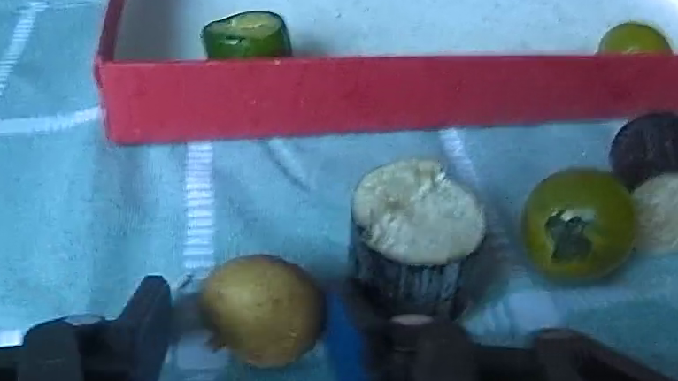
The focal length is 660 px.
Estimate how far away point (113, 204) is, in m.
0.206
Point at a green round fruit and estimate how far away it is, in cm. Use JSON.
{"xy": [580, 215], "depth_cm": 15.8}
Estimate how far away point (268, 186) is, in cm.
21.2
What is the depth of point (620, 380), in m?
0.078
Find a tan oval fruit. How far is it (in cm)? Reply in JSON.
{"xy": [260, 307], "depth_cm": 14.4}
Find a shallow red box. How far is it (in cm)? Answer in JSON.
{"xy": [427, 11], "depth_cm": 30.7}
